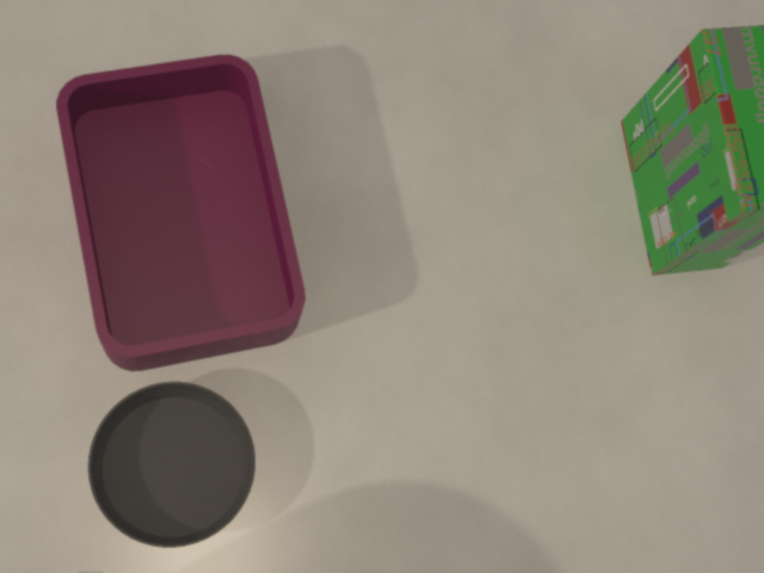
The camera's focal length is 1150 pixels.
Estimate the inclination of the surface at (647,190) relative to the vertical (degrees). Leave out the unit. 0
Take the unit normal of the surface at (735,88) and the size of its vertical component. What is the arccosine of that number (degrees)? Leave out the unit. 0
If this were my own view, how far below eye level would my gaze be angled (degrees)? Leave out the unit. 73
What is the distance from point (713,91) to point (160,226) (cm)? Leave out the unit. 21
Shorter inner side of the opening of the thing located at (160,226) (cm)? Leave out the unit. 7
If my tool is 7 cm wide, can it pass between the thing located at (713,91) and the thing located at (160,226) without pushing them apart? yes
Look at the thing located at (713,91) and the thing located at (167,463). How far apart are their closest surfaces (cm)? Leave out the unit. 17
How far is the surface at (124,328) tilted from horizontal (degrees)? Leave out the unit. 0
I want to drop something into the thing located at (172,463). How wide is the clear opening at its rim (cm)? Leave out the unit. 6
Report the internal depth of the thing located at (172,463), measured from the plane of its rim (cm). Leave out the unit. 1
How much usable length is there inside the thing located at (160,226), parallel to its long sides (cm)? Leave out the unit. 10
